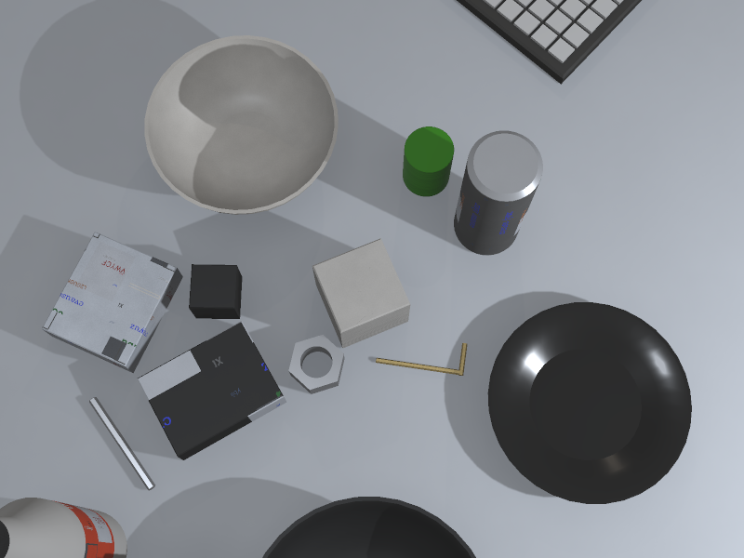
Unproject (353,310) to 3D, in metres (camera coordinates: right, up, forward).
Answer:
(-0.013, -0.023, 0.762)

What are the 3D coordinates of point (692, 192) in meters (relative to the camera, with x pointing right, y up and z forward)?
(0.265, 0.071, 0.846)

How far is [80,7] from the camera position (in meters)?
0.895

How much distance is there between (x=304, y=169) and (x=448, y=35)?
0.588 feet

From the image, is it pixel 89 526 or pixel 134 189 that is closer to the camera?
pixel 89 526

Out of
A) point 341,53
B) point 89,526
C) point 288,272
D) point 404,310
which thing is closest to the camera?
point 89,526

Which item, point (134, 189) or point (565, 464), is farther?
point (134, 189)

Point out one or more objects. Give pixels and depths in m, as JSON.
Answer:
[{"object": "block", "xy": [362, 293], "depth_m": 0.765}, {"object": "bowl", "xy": [241, 125], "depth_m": 0.860}]

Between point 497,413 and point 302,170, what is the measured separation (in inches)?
9.86

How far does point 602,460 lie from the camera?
78.2cm

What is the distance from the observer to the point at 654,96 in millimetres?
871

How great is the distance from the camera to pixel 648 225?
83.9cm

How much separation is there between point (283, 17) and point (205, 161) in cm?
15.0

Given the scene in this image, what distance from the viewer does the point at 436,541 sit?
0.745 m

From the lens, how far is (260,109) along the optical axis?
0.863 meters

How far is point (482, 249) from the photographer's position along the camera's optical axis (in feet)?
2.674

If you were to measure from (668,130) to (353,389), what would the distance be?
0.343 metres

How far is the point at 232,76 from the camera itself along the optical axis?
857 mm
